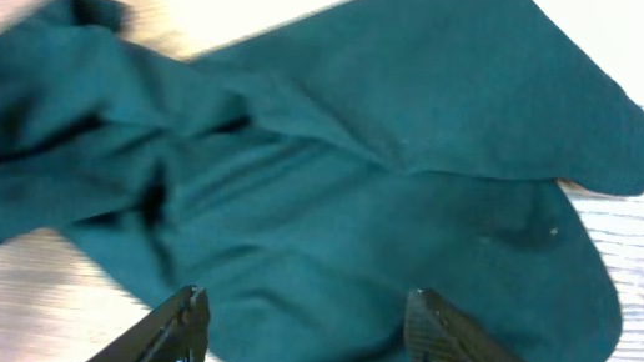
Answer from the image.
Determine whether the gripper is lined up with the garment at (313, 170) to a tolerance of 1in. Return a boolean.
false
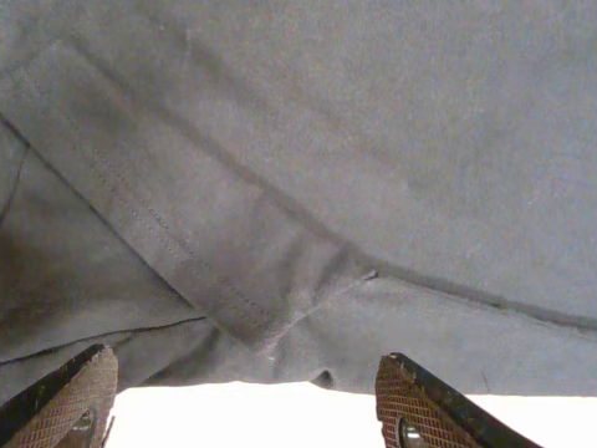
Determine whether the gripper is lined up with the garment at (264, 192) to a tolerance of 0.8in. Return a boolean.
true
